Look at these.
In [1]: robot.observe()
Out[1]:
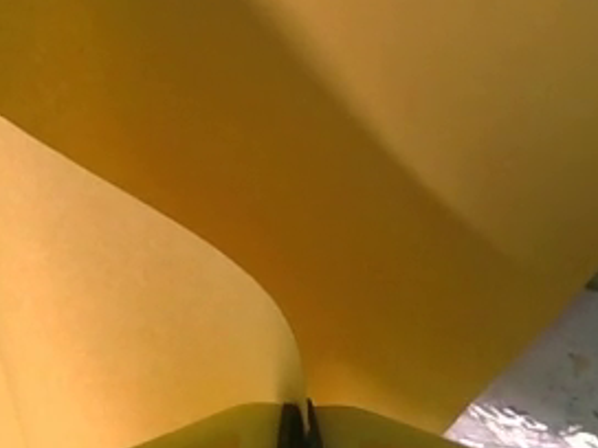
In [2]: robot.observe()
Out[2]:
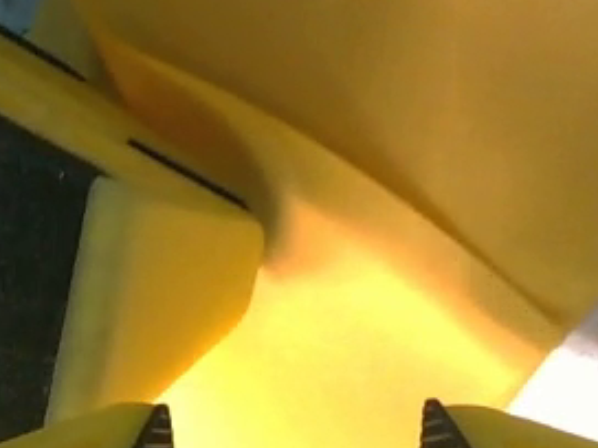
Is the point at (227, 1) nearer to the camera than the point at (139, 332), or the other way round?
The point at (139, 332).
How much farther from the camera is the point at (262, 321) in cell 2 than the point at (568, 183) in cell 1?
40 millimetres.
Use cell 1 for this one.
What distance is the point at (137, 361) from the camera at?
117 millimetres.
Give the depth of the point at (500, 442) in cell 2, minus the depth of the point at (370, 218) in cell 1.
-25 millimetres.
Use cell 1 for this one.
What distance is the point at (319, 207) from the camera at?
108 millimetres.
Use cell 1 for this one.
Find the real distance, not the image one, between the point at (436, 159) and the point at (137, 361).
48 millimetres.
